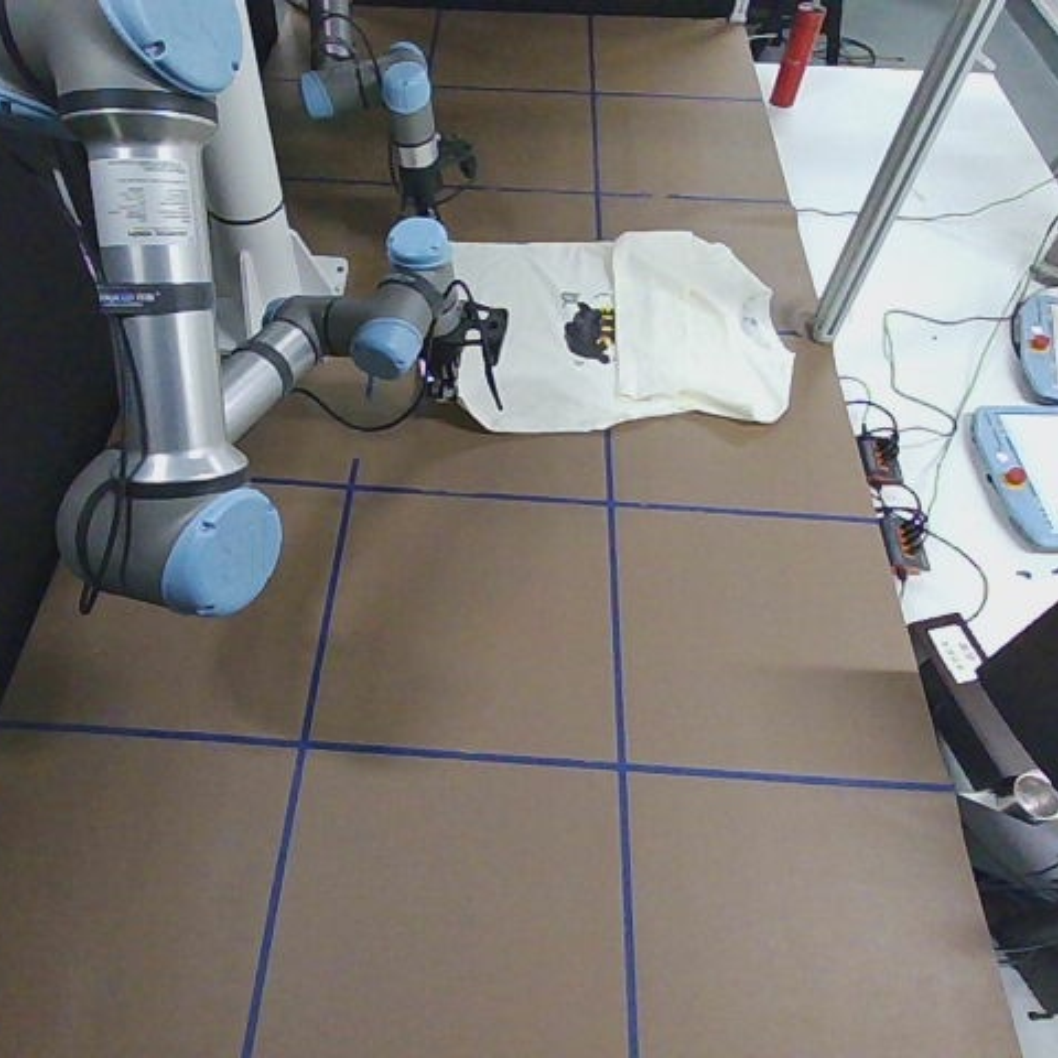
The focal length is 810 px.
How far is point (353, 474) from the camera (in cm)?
126.6
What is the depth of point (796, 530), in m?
1.21
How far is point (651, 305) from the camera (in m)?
1.49
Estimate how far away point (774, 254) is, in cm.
158.3
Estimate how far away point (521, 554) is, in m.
1.18
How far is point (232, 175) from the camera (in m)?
1.21
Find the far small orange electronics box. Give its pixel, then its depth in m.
(878, 452), 1.382 m
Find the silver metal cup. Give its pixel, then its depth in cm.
(1034, 790), 106.8 cm
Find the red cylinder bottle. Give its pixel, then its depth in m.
(807, 31), 1.951 m
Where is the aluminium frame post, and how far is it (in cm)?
(962, 38), 102.1 cm
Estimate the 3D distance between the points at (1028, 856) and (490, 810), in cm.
66.6
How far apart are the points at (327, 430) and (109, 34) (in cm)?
77.7
